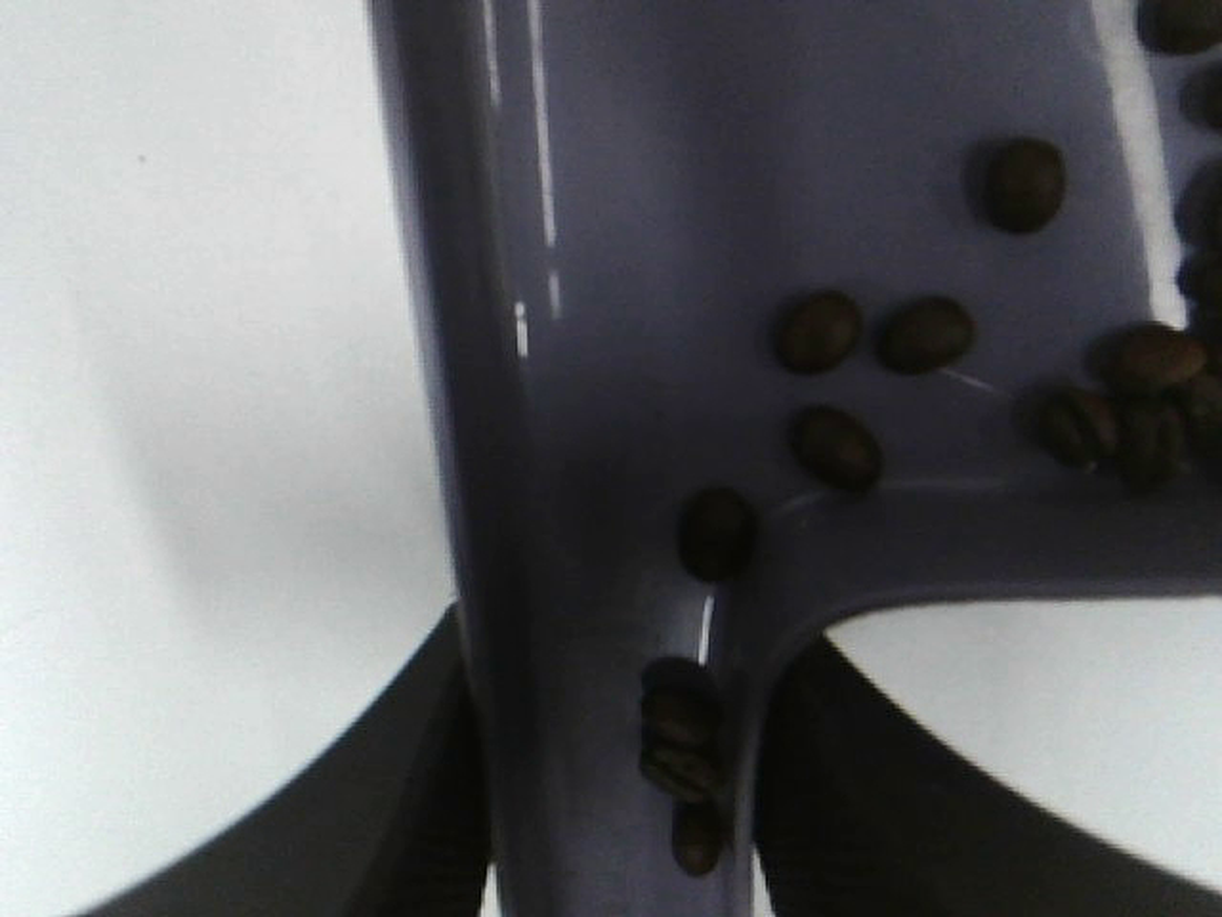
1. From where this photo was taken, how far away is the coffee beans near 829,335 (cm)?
11.1 cm, roughly.
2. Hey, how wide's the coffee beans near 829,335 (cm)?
I'd estimate 1.1 cm.
